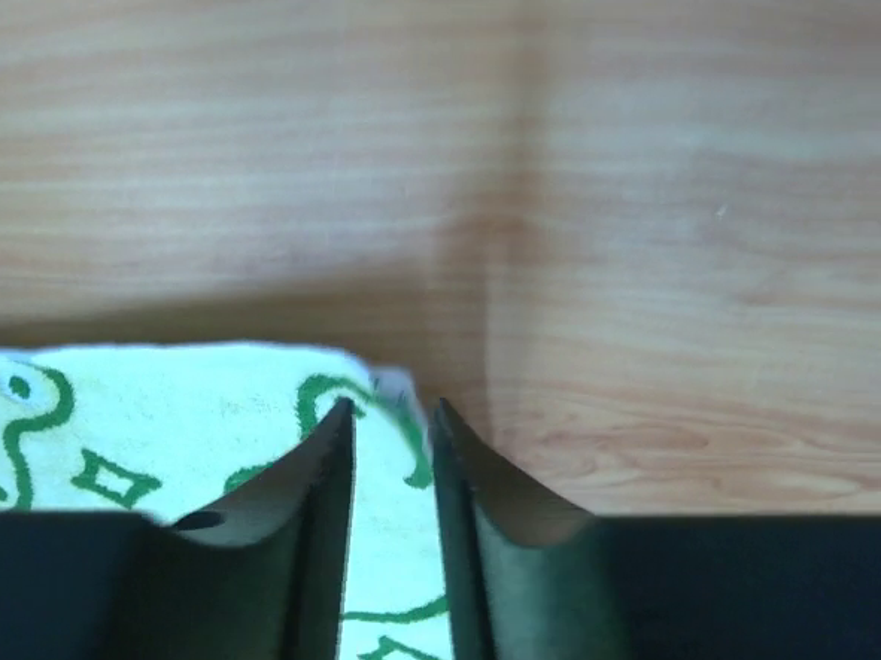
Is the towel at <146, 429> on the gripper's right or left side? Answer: left
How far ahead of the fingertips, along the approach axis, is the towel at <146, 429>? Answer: 45 millimetres
